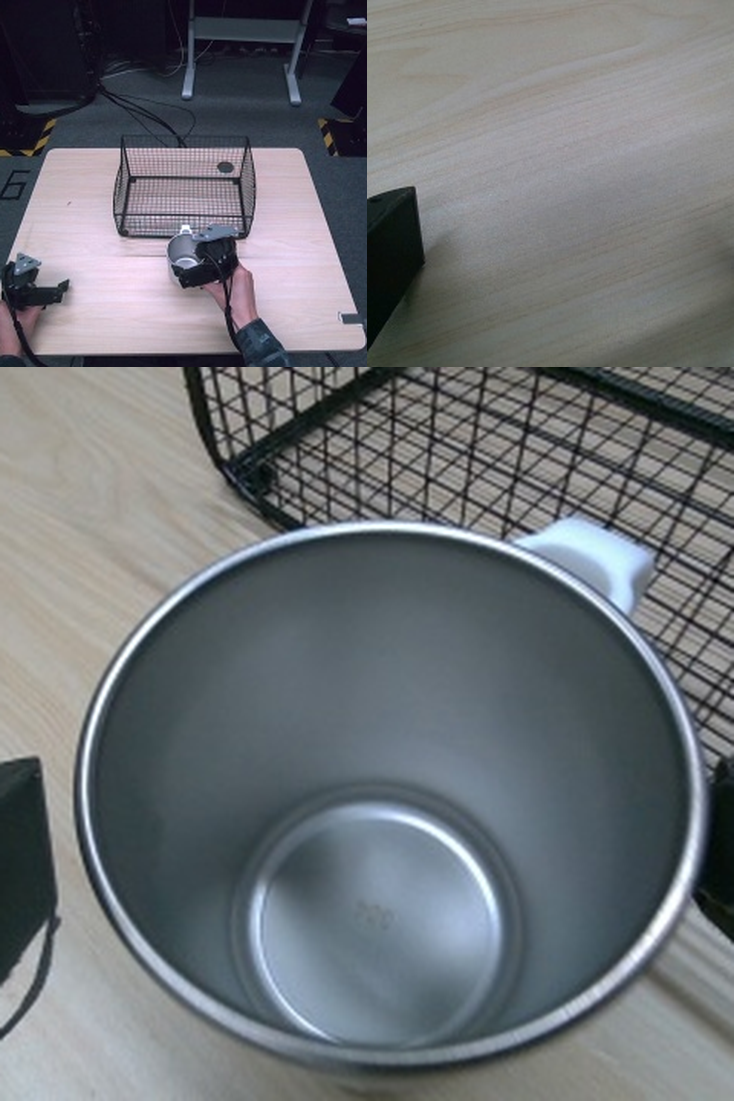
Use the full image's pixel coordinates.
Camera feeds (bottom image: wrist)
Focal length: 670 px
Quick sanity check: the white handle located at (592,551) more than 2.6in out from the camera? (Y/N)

Y

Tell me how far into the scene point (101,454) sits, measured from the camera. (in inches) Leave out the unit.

11.3

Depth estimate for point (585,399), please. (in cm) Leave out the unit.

29.8

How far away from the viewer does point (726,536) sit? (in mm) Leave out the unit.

251

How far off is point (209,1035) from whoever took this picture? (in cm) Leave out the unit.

16.4

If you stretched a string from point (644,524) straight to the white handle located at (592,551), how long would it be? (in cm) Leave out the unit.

15.6

